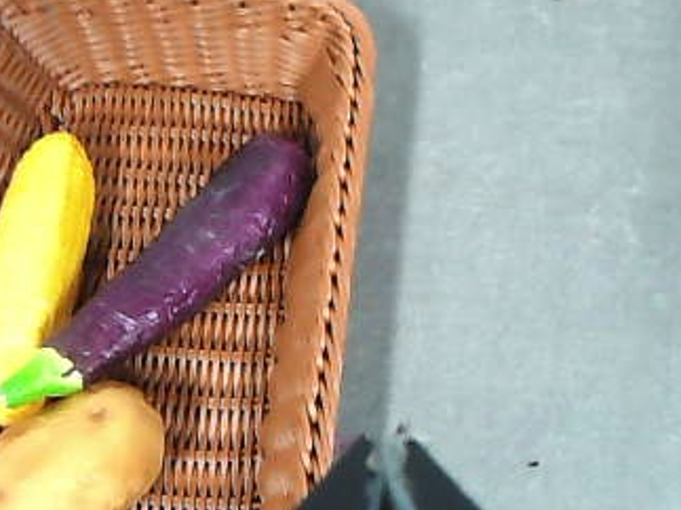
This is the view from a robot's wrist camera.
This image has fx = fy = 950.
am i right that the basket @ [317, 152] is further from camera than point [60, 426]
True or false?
true
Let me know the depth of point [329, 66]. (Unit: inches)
About 17.3 in from the camera.
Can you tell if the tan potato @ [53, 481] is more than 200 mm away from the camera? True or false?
true
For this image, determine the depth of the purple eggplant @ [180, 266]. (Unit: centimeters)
The depth is 40.6 cm.
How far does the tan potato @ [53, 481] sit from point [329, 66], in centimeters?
~21.4 cm
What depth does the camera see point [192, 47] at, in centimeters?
The camera is 46.2 cm from point [192, 47].
